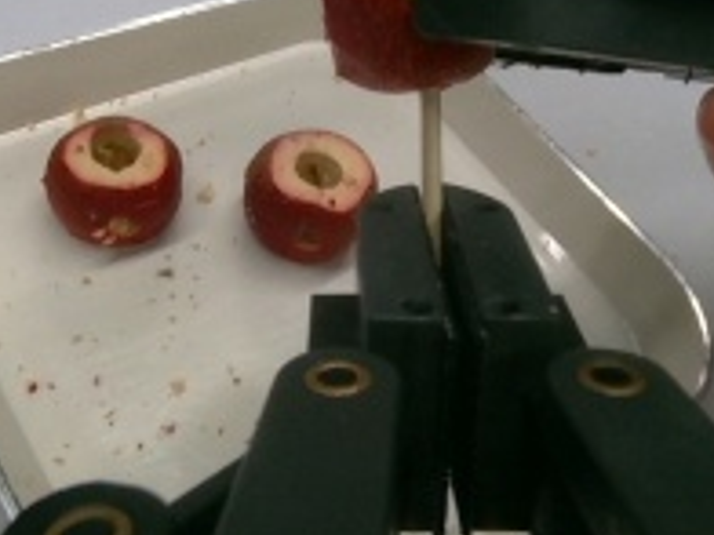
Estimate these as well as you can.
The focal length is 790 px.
Does the point at <632, 132> lie farther from the camera than the point at <621, 300>? yes
Which is nearest the camera out of the point at <479, 369> and the point at <38, 460>? point at <479, 369>
Is the point at <16, 416> further back in the scene than the point at <442, 336>? yes
How far apart are the point at <632, 132> and the point at <38, 460> in real space, point to point? [millimeters] No need to be exact. 195
Tell me the distance from the viewpoint to the point at <646, 60>. [millimeters] No need to be exact. 79
